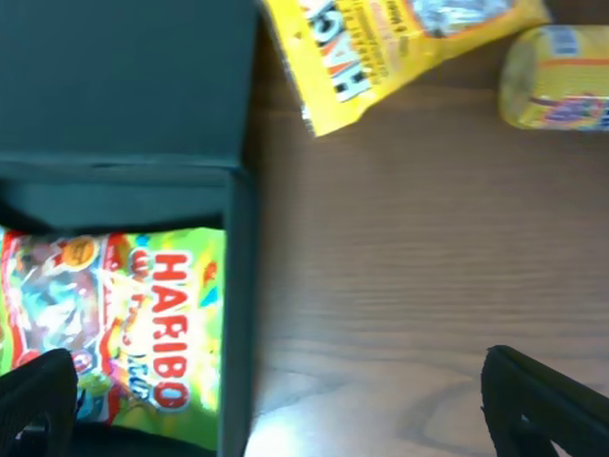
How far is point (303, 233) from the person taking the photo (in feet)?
0.939

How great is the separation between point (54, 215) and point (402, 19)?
26.5 centimetres

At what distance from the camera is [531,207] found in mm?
283

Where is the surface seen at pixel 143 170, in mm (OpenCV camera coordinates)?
(-87, -31, 219)

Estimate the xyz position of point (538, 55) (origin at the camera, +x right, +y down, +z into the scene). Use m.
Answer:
(0.128, -0.094, 0.237)

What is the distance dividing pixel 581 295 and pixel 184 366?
10.29 inches

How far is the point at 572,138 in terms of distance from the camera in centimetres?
28.1

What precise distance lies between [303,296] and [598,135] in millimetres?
217

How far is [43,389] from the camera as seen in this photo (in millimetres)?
79

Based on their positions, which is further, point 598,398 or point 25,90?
point 25,90

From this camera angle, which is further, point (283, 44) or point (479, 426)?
point (479, 426)

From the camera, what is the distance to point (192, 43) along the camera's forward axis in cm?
24.1

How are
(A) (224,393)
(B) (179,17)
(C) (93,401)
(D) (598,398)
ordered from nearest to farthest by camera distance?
(D) (598,398) → (A) (224,393) → (B) (179,17) → (C) (93,401)

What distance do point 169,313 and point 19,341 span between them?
4.26 inches

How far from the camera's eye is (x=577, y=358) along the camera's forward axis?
28.3 centimetres

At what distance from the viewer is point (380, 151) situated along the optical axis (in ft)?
0.934

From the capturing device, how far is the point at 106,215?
287 mm
